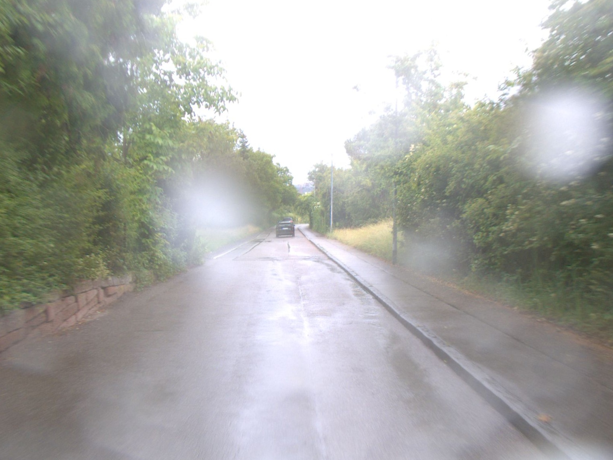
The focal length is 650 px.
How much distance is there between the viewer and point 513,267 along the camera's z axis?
1136cm

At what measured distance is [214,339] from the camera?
8565 millimetres

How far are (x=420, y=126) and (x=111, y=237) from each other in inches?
304

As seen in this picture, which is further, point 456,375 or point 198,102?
point 198,102

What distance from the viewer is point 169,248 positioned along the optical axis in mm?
17796

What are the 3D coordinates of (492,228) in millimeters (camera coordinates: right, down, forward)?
(3151, -25, 11047)

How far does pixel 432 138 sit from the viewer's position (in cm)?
1602

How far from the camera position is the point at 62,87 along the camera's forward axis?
7.25m

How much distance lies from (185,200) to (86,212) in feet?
35.2

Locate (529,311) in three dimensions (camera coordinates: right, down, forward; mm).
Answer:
(3348, 1160, 9803)

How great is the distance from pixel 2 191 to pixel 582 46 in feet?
22.4

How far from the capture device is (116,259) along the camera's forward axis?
12090mm

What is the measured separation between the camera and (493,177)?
453 inches

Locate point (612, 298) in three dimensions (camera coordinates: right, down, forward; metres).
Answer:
(3.85, 0.82, 8.23)

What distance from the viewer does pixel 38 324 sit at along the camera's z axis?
803 cm

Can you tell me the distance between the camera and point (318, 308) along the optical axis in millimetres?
11495

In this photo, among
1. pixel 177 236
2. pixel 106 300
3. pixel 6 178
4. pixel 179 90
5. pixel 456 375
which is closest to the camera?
pixel 456 375

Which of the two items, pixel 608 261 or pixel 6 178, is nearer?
pixel 6 178

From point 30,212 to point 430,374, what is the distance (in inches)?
191

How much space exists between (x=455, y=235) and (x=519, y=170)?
171 inches

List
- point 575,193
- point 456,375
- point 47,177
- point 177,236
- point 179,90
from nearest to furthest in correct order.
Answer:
point 456,375 < point 575,193 < point 47,177 < point 179,90 < point 177,236

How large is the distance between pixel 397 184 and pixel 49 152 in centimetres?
1139

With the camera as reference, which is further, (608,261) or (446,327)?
(446,327)
